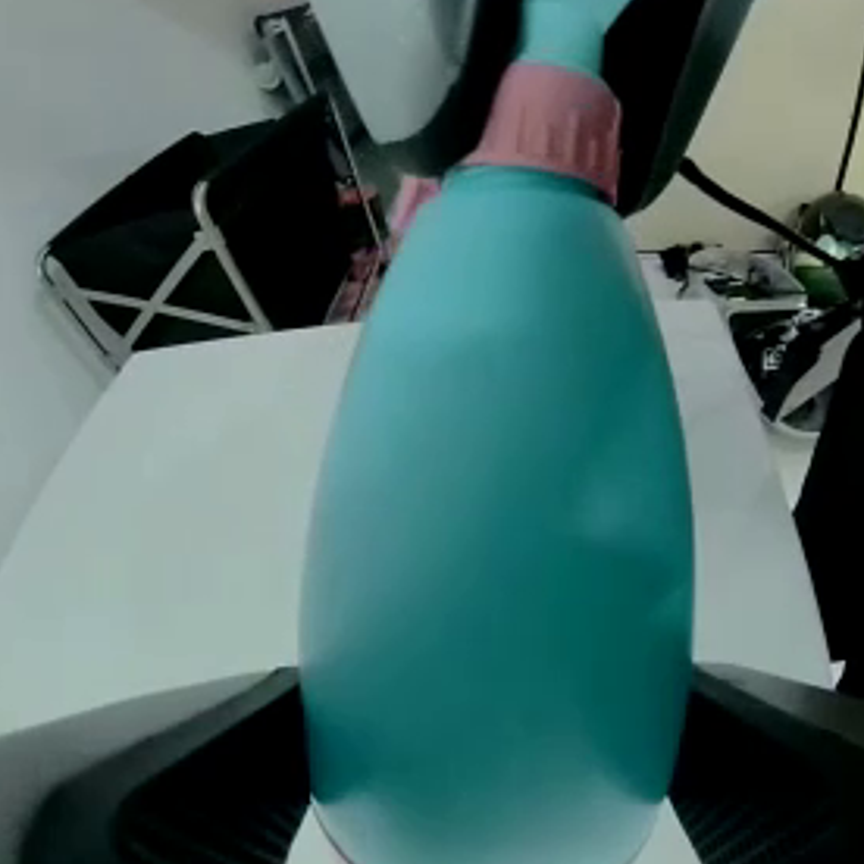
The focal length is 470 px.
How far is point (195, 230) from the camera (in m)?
0.761
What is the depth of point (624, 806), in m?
0.062
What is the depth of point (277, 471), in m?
0.319
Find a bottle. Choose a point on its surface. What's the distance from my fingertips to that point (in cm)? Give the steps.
Where the fingertips would meet: at (522, 660), depth ~ 11.0 cm
Bottle: at (502, 524), depth ~ 5.6 cm
Forward = object depth - fingertip depth = 5.6 - 11.0 = -5.4 cm
Right of the fingertips ~ -0.7 cm
Down from the fingertips ~ -4.4 cm
Total distance = sqrt(forward**2 + right**2 + down**2) = sqrt((-5.4)**2 + (-0.7)**2 + (-4.4)**2) = 7.0 cm
